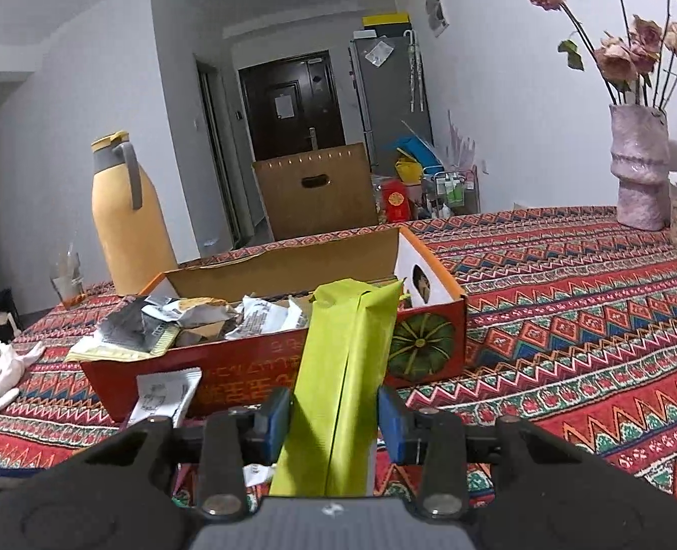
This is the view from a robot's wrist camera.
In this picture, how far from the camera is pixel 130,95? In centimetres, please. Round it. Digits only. 238
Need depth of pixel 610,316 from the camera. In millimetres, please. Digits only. 314
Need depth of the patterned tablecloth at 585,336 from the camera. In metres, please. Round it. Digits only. 0.30
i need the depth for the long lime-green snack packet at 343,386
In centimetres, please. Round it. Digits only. 13
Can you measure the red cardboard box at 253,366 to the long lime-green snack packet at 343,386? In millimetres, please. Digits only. 156
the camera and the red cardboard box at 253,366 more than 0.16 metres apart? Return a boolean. true
